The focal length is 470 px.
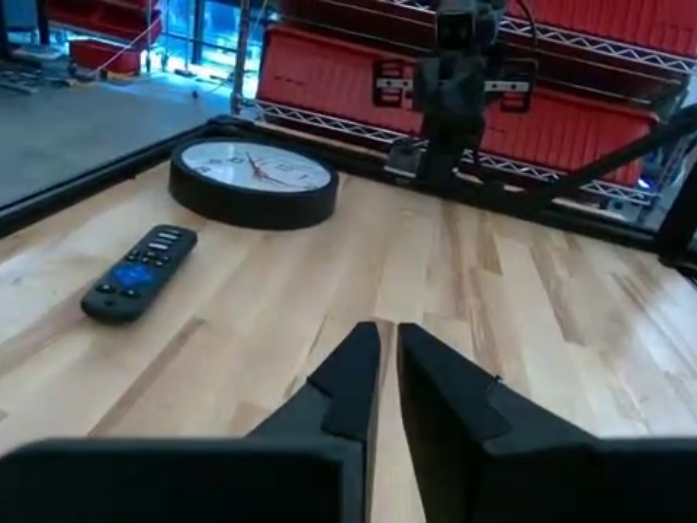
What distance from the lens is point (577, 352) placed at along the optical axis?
44.0 cm

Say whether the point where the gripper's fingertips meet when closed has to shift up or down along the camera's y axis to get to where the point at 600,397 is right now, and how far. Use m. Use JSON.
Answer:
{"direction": "down", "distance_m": 0.092}

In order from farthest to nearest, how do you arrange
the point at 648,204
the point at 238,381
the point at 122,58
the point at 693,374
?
1. the point at 122,58
2. the point at 648,204
3. the point at 693,374
4. the point at 238,381

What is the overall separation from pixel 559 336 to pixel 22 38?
4.726 m

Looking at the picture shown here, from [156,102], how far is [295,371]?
4.022 meters

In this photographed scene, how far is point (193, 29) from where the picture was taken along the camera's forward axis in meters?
4.054

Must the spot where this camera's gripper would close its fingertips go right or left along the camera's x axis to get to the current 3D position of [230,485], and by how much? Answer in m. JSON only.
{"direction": "left", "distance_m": 0.019}

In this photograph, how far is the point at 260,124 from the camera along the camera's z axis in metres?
0.882

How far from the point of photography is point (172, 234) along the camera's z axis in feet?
1.445

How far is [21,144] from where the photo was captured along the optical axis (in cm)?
261.1

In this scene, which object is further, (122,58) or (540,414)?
(122,58)

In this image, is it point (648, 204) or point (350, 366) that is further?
point (648, 204)

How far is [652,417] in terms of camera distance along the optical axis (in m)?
0.377

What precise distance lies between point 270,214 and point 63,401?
0.308 metres

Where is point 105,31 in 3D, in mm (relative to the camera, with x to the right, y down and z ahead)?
(-2040, -1930, 3915)

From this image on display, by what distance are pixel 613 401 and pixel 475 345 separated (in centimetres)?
11.9

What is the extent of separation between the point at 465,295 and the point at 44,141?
9.812 ft

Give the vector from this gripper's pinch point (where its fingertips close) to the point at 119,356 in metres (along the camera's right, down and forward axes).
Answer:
(-0.165, 0.045, 0.207)

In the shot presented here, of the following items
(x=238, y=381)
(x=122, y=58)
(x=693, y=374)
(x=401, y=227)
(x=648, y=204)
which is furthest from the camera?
(x=122, y=58)

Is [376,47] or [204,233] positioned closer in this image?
[204,233]

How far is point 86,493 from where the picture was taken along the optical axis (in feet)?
0.117

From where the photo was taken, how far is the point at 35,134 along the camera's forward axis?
9.113 ft

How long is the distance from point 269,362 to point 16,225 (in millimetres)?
285

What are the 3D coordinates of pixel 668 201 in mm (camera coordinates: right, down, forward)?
(533, -100, 777)

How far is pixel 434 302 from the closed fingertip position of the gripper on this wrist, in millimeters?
365

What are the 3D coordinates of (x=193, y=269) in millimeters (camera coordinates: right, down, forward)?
(-143, 7, 434)

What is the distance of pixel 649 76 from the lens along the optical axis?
85.3cm
